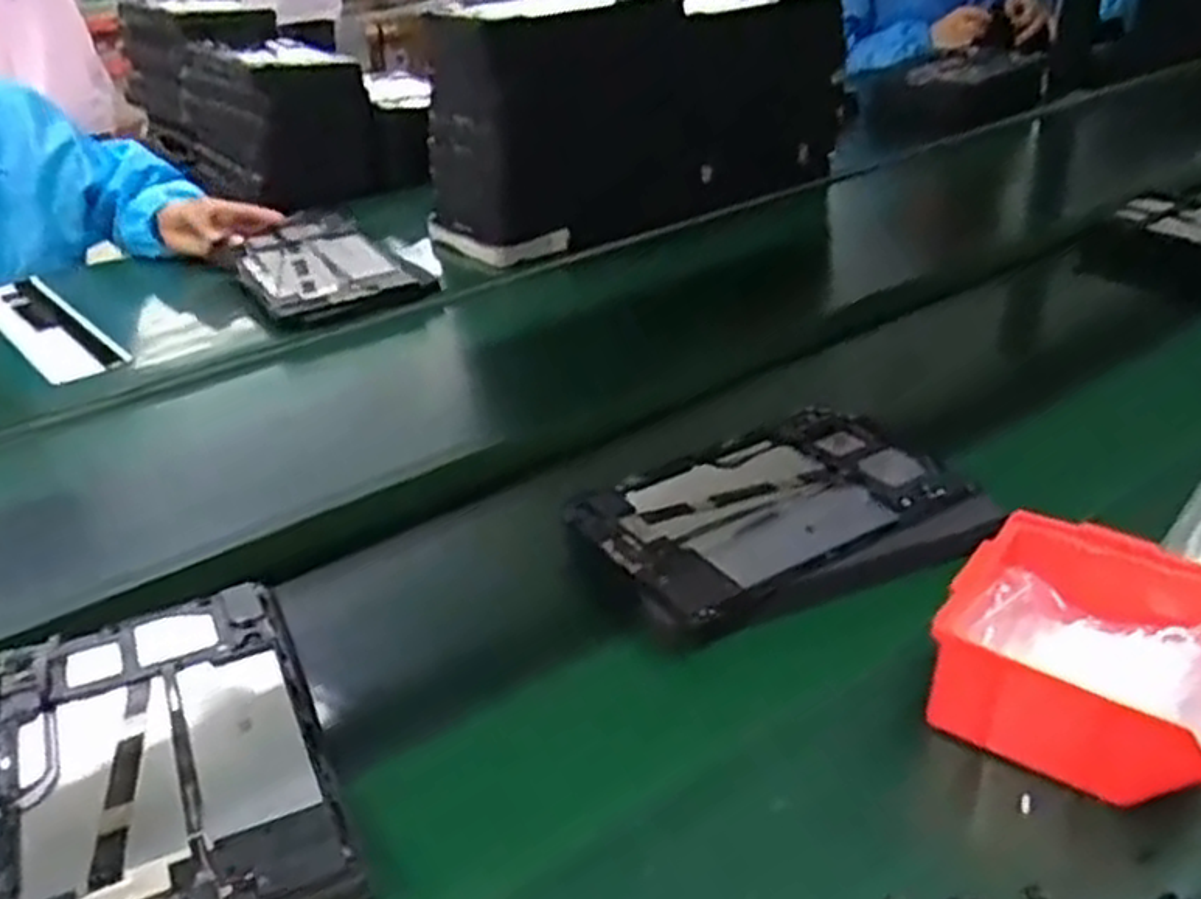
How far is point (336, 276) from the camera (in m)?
1.08
